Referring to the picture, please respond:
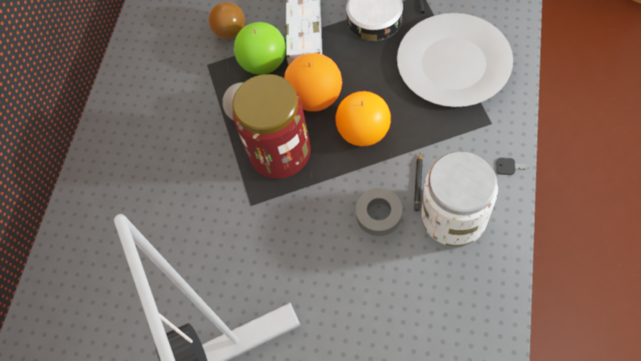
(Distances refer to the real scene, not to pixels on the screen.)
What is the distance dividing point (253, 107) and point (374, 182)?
8.00 inches

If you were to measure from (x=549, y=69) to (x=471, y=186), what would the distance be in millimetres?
1394

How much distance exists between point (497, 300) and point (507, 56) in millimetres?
358

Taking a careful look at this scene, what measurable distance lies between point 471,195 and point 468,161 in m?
0.045

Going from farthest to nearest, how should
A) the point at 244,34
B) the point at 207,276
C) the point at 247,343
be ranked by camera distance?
1. the point at 244,34
2. the point at 207,276
3. the point at 247,343

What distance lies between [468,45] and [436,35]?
0.161 feet

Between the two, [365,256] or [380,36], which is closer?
[365,256]

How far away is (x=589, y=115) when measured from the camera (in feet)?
6.297

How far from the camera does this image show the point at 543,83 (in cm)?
198.1

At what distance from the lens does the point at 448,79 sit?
37.45 inches

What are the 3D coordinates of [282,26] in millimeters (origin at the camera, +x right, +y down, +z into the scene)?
(-60, -241, 1028)

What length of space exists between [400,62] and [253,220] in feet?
1.038

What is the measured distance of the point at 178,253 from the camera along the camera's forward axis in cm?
87.6

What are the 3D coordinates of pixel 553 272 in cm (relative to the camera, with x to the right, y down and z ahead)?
(61.4, 24.2, 172.7)

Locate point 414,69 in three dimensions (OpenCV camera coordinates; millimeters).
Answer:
(138, -163, 957)

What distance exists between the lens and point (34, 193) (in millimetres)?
1002

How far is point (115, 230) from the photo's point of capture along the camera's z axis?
0.900m

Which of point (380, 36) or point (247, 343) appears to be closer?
point (247, 343)

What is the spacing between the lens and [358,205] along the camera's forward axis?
2.829 ft

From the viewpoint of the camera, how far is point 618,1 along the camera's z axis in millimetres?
2089

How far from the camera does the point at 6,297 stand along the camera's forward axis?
96.1 cm

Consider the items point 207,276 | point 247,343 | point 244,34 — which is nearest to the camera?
point 247,343

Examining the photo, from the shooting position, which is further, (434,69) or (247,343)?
(434,69)
